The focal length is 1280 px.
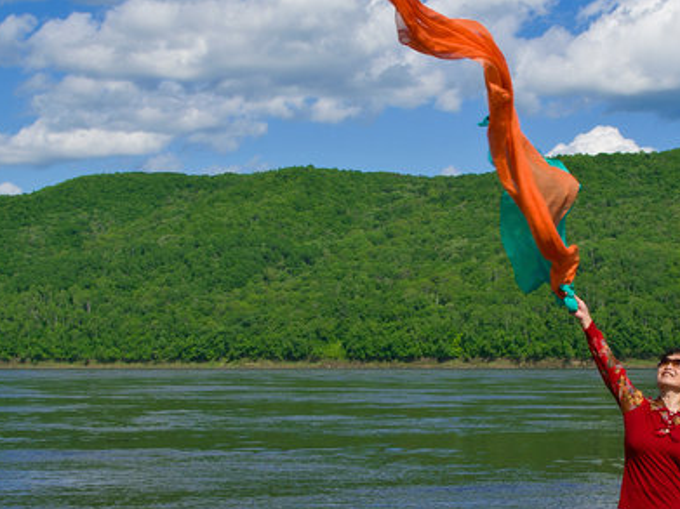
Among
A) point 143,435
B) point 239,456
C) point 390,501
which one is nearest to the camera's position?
point 390,501

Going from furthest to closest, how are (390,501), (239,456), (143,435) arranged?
(143,435)
(239,456)
(390,501)

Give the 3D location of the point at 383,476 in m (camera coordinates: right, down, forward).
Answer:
(1.07, 5.47, 31.33)

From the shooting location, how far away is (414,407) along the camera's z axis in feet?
229

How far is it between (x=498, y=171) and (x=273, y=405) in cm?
6658

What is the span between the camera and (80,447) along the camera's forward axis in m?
42.5

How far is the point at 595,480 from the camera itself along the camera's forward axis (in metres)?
29.8

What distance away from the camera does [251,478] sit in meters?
31.4

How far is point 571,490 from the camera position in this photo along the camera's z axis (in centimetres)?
2750

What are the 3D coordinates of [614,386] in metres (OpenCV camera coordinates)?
(1.86, 0.90, 8.54)

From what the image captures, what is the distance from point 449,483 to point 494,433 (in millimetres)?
17750

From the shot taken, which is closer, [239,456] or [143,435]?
[239,456]

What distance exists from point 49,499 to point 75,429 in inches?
998

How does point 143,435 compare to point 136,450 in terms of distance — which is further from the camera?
point 143,435

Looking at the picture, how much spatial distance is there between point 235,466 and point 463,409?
32.7m

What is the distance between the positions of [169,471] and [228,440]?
12.0 metres

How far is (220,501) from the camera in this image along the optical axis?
26593 millimetres

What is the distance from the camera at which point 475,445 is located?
41187 millimetres

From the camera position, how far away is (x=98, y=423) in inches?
2258

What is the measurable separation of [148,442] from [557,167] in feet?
123

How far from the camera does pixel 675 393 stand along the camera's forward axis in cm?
845

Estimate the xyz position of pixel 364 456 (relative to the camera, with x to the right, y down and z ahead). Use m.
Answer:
(0.72, 5.99, 37.91)
